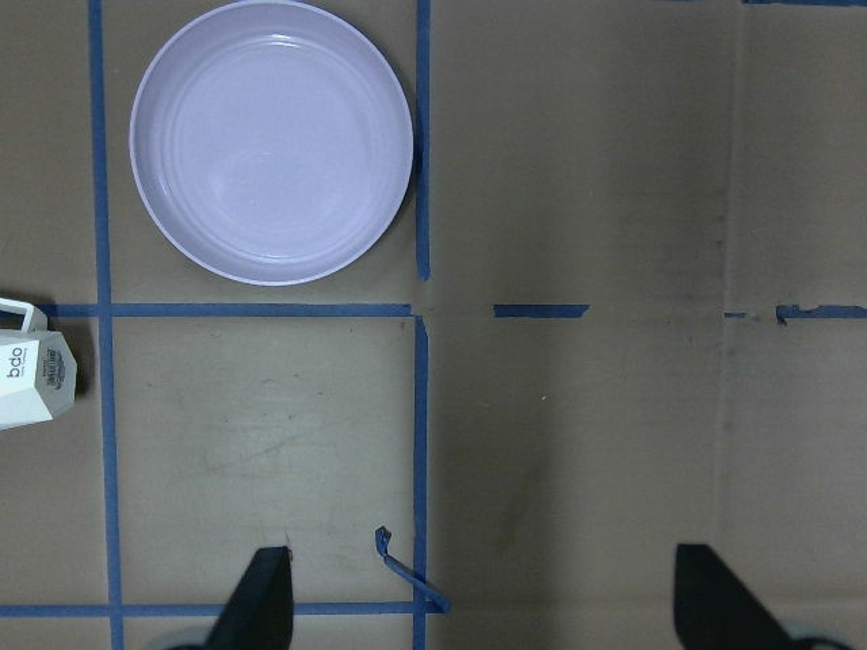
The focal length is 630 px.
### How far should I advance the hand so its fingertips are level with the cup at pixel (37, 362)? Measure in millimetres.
265 millimetres from the fingertips.

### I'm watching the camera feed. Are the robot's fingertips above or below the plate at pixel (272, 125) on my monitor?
The robot's fingertips appear below the plate at pixel (272, 125) in the camera image.

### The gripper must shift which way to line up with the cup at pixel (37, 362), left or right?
Left, as far as I can tell.

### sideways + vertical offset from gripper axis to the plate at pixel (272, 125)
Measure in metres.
It's 0.13 metres left and 0.17 metres up in the gripper's frame.

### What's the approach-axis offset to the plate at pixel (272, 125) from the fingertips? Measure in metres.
0.32 metres along the approach axis.

